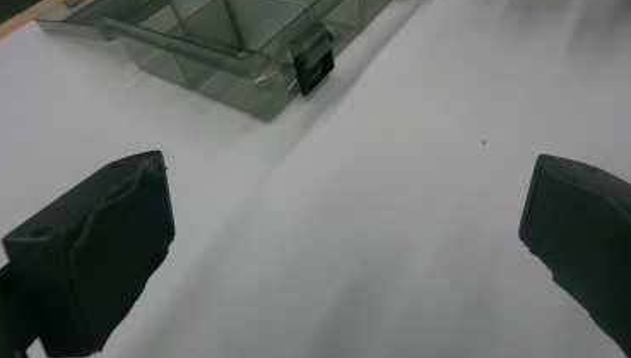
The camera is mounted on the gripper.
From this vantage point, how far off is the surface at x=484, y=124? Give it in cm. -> 17.7
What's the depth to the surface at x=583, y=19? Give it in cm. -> 21.2
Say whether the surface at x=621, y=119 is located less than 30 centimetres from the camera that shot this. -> Yes
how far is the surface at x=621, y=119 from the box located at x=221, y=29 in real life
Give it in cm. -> 21.5
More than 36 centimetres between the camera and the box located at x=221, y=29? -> No
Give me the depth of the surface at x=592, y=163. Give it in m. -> 0.155
